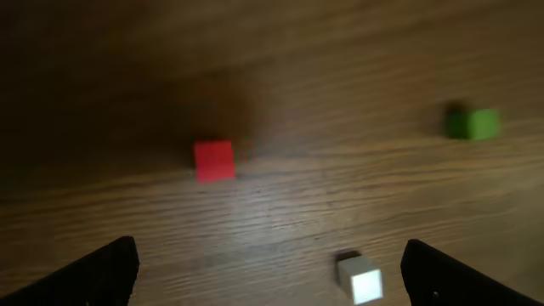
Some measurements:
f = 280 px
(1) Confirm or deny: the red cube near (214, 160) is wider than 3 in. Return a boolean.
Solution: false
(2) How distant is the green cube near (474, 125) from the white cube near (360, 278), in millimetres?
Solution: Close to 175 mm.
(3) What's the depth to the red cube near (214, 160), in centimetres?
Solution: The camera is 21.1 cm from the red cube near (214, 160).
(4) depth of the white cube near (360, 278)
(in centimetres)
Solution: Roughly 22.9 cm from the viewpoint.
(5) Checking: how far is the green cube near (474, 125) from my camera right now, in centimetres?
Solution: I'd estimate 25.3 cm.
